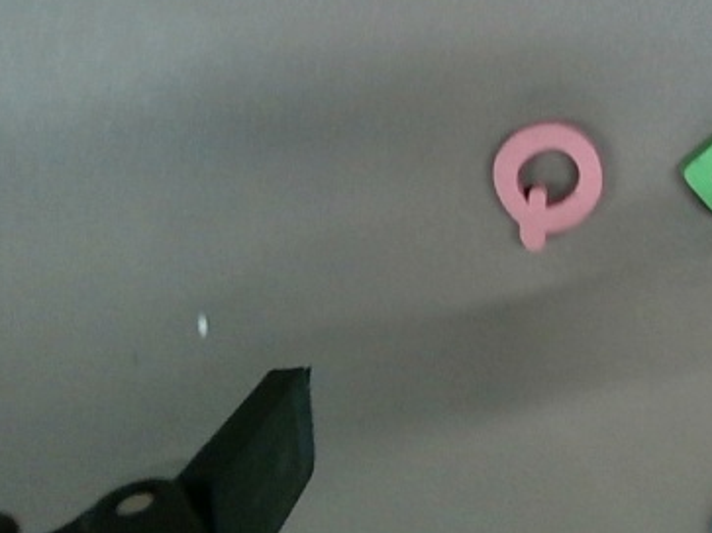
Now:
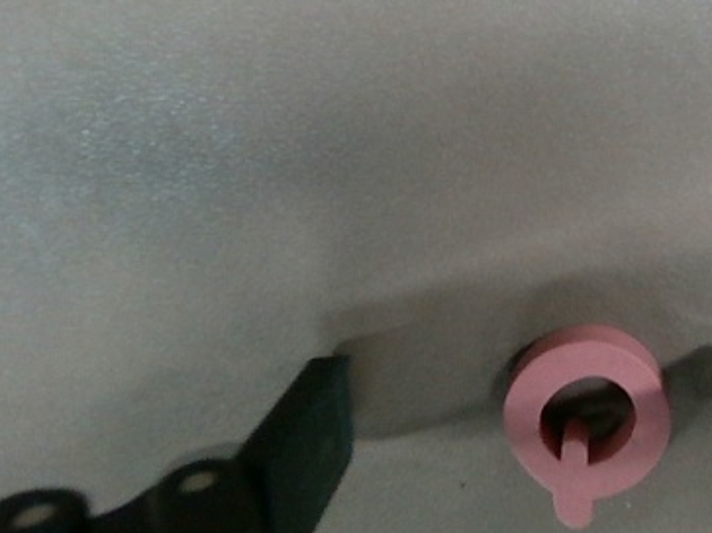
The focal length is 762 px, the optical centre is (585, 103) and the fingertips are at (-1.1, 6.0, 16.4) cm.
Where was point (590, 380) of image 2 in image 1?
[552, 150]
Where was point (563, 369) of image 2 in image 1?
[535, 141]
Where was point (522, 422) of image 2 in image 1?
[505, 173]
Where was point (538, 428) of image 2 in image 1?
[515, 178]
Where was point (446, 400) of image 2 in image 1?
[455, 160]
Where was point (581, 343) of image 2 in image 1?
[549, 126]
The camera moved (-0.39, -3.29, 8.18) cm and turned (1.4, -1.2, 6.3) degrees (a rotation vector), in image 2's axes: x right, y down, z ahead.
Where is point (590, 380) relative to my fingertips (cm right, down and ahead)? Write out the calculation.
In image 1: (552, 150)
Lens distortion: small
Without the rotation = (552, 150) rotated by (-1.4, 1.2, -6.3) degrees = (574, 171)
Disparity in y = 171 - 380 = -209 px
Pixels from centre = 171 - 103 = 68 px
Depth = (focal length · move down - pixels from centre · move ahead) / disparity = (762 · (-3.29) - 68 · 8.18) / (-209) = (-2506.98 - 556.24) / (-209) = -3063.22 / (-209) = 14.7 cm
Right of the camera = (x - centre x) · depth / focal length = (590 - 585) · 14.7 / 762 = 0.1 cm
Down from the camera = (y - centre y) · depth / focal length = (380 - 103) · 14.7 / 762 = 5.3 cm
From the fingertips = (right, down, depth) - fingertips = (0.1, 5.3, 14.7) - (-1.1, 6.0, 16.4) = (1.2, -0.7, -1.7) cm
Is that point where the fingertips would close? yes
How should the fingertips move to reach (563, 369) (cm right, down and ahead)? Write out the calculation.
In image 1: (535, 141)
Lens distortion: small
Without the rotation = (535, 141) rotated by (-1.4, 1.2, -6.3) degrees = (556, 164)
Disparity in y = 164 - 369 = -205 px
Pixels from centre = 164 - 103 = 61 px
Depth = (focal length · move down - pixels from centre · move ahead) / disparity = (762 · (-3.29) - 61 · 8.18) / (-205) = (-2506.98 - 498.98) / (-205) = -3005.96 / (-205) = 14.7 cm
Right of the camera = (x - centre x) · depth / focal length = (563 - 585) · 14.7 / 762 = -0.4 cm
Down from the camera = (y - centre y) · depth / focal length = (369 - 103) · 14.7 / 762 = 5.1 cm
From the fingertips = (right, down, depth) - fingertips = (-0.4, 5.1, 14.7) - (-1.1, 6.0, 16.4) = (0.7, -0.9, -1.7) cm
Is that point where the fingertips would close? yes
